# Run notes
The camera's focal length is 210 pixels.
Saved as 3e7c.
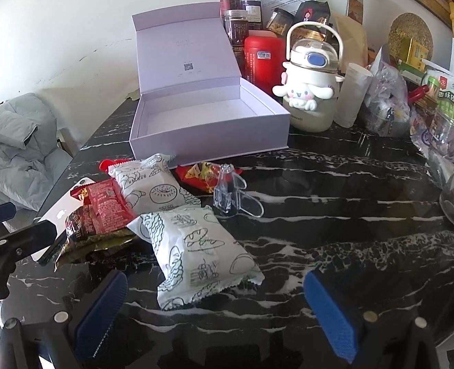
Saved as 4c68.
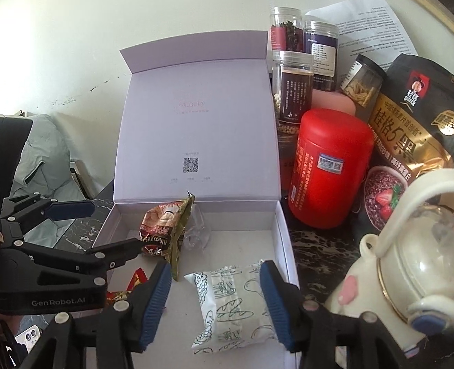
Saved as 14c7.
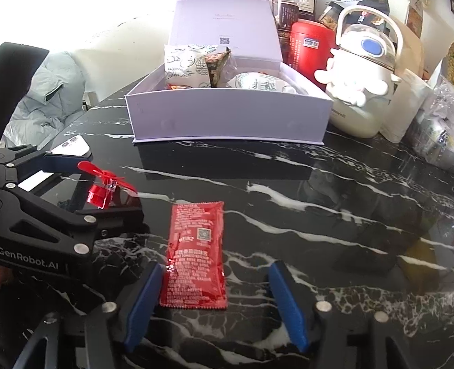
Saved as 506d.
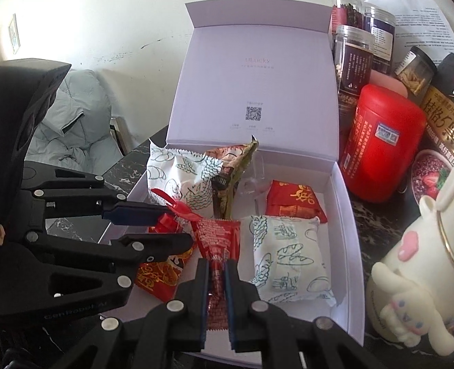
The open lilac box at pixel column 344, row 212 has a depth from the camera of 18.9 cm.
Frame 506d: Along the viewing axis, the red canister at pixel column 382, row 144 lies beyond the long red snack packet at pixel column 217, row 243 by 7.2 cm.
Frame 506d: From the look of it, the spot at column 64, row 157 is 57.5 cm from the camera.
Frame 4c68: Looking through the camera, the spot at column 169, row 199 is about 25.8 cm away.
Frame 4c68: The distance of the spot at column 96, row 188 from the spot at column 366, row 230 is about 94.9 cm.
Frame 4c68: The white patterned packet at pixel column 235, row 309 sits 15.2 cm from the camera.
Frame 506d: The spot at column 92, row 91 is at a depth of 63.6 cm.
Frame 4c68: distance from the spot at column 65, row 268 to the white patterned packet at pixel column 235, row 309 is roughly 13.3 cm
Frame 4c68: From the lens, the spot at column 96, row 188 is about 80.2 cm away.
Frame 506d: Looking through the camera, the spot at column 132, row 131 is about 80.1 cm away.
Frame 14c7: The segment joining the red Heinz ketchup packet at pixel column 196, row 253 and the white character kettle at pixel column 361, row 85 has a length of 25.2 cm.
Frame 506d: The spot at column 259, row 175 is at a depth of 25.0 cm.
